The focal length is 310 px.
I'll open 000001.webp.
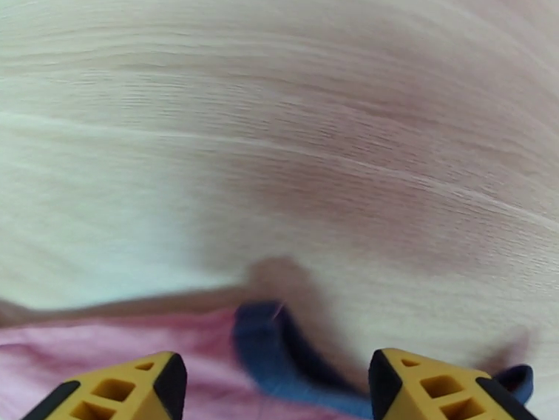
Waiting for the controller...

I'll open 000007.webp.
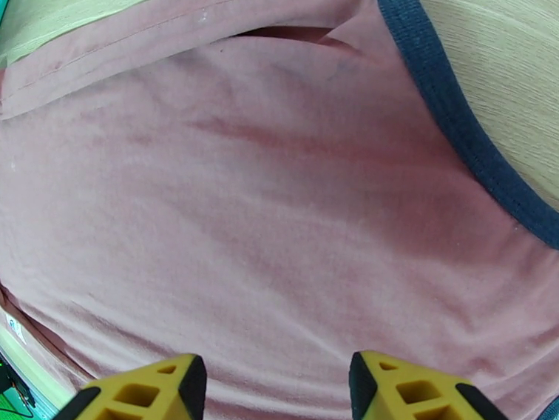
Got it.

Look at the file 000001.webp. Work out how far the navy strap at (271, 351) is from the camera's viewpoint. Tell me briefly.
The depth is 12.2 centimetres.
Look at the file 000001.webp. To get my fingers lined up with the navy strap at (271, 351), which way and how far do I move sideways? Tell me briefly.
0.3 centimetres to the left to line up with the navy strap at (271, 351).
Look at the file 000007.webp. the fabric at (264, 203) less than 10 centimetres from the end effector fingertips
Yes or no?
Yes.
